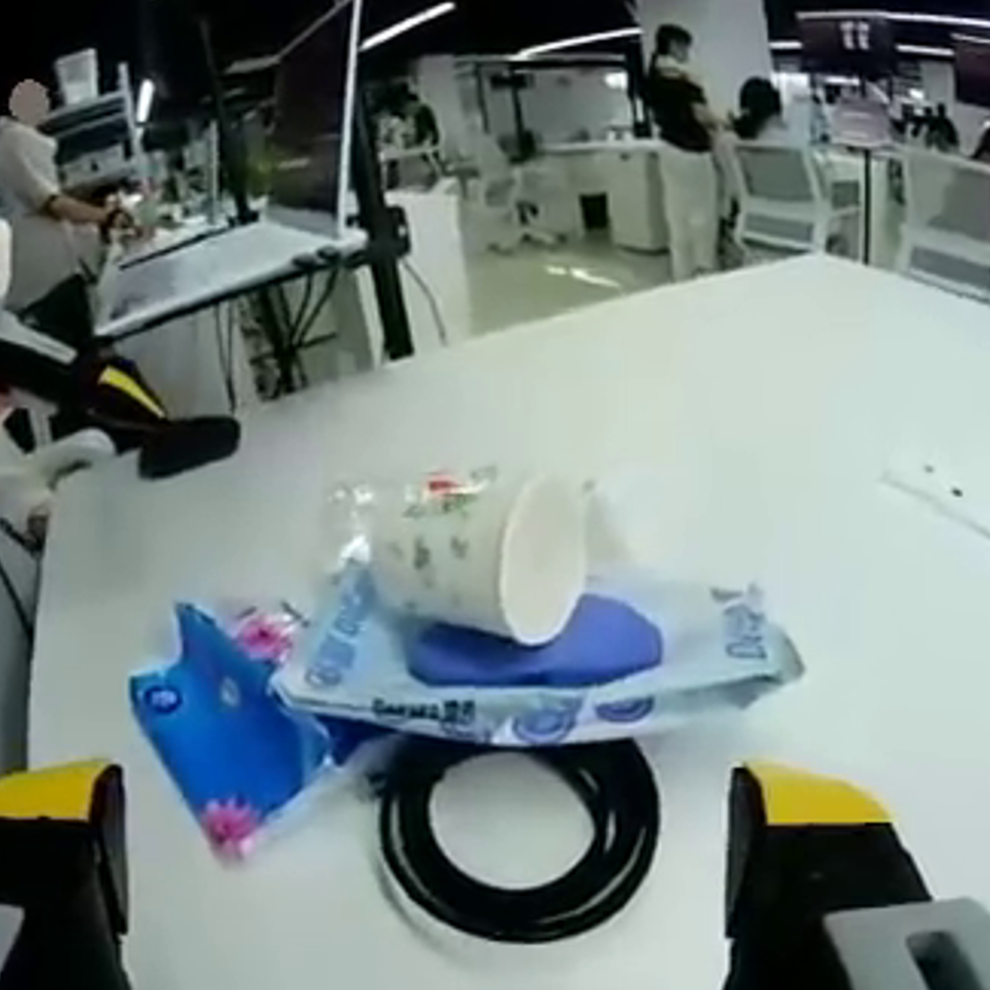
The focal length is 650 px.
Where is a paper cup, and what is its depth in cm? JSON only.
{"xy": [488, 558], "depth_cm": 25.2}
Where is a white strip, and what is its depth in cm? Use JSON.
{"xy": [434, 10], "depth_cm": 440.5}
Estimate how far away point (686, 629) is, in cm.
25.6
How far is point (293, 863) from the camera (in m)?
0.227
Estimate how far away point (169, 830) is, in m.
0.244
